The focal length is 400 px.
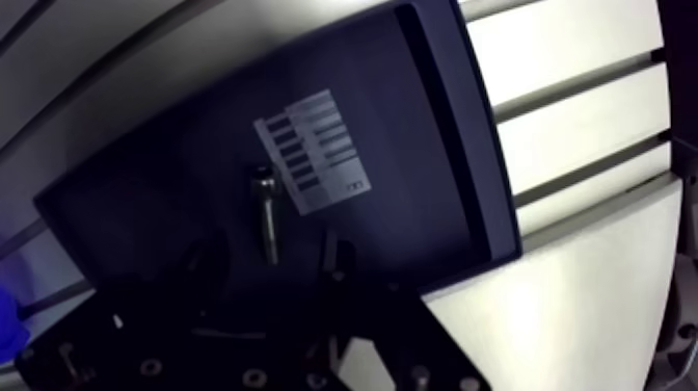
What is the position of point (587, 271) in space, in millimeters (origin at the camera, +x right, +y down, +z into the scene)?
(146, 40, 206)

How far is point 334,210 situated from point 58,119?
154 mm

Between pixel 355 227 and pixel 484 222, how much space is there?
0.061m

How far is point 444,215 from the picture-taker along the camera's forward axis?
0.189 m

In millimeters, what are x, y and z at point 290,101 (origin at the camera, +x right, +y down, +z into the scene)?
(-23, -44, 162)

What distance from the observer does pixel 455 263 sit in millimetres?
200

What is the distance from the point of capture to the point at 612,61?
157 mm

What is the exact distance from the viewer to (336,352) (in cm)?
11.3

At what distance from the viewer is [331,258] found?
148 mm

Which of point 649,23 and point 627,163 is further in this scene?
point 627,163

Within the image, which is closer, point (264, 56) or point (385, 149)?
point (264, 56)

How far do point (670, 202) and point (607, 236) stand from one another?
5.1cm

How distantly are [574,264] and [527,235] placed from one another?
0.122ft

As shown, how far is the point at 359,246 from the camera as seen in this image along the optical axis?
0.643ft

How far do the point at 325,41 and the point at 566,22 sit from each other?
11.3 cm

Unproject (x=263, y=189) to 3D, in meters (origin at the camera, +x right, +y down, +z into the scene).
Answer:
(-0.035, -0.007, 0.170)

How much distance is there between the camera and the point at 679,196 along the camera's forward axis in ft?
0.588

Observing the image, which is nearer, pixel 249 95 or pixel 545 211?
pixel 249 95

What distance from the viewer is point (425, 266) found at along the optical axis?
202 millimetres

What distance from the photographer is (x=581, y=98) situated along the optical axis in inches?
6.66

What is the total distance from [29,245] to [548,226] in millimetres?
326
